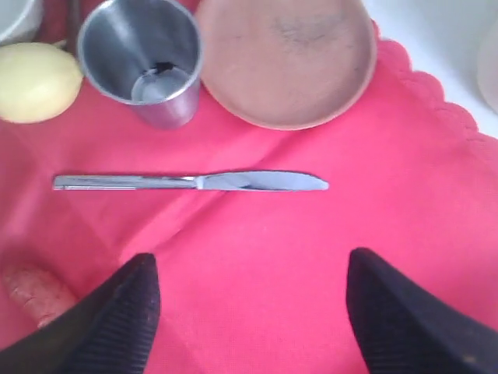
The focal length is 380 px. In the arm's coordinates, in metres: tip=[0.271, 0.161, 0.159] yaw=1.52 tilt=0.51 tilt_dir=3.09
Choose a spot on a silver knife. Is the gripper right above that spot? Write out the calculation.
Silver knife: at (190, 183)
Where the gripper would land: (243, 251)
Gap right in the image ~ -0.043 m
Gap up in the image ~ 0.053 m
Image right, in the arm's axes = (cos(yaw), sin(yaw)) = (cos(1.52), sin(1.52)) = (0.051, 0.999)
Image up, in the arm's axes = (-sin(yaw), cos(yaw)) = (-0.999, 0.051)
Move = gap right * image right + gap up * image up = -0.043 * (0.051, 0.999) + 0.053 * (-0.999, 0.051) = (-0.055, -0.040) m
Target = tip + move = (0.271, 0.161) + (-0.055, -0.040) = (0.216, 0.121) m
Length of the move = sqrt((-0.055)**2 + (-0.040)**2) = 0.068 m
Lined up (within 0.02 m)? 0.068 >= 0.02, so no
